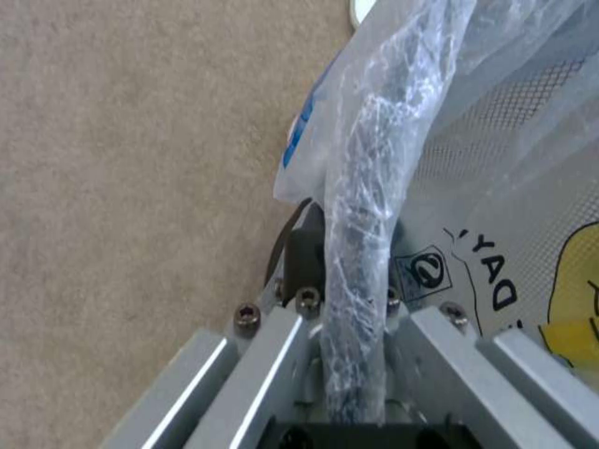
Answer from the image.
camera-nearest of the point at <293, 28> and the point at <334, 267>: the point at <334, 267>
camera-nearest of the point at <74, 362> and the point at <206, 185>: the point at <74, 362>
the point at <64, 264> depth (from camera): 322mm
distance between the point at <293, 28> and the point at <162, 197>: 273mm
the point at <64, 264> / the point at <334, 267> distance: 345mm
